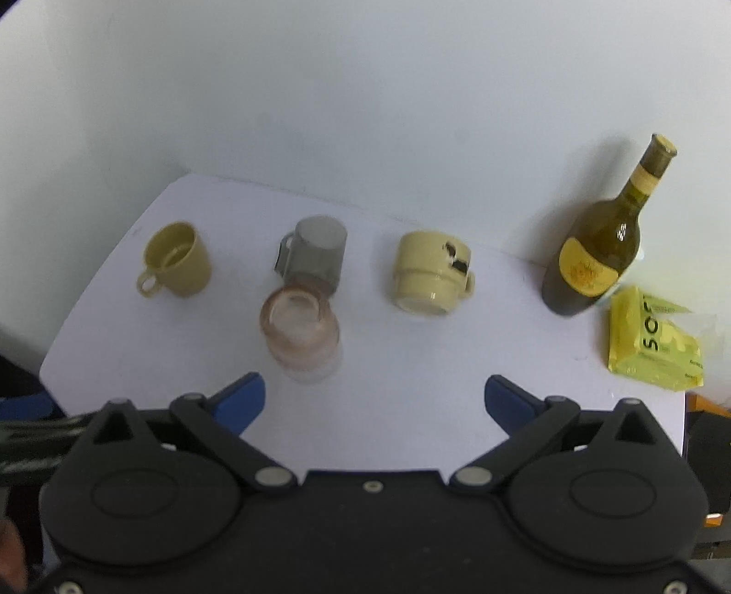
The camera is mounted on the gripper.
From the camera's viewpoint, the farther of the point at (124, 78) and the point at (386, 15) is the point at (124, 78).
Behind the point at (229, 374), at a greater camera distance, sits the point at (160, 126), by 0.080 m.
The camera sees the point at (596, 60) at a depth of 0.212 m.
The point at (216, 230) sits 0.472 m from the camera.
In camera coordinates, the point at (443, 103) has a depth of 0.324 m.
Straight-line distance, the point at (229, 374) to the point at (596, 60): 0.525 m.
A string stretched from the point at (386, 15) to the point at (124, 78) would measure 0.440 m.
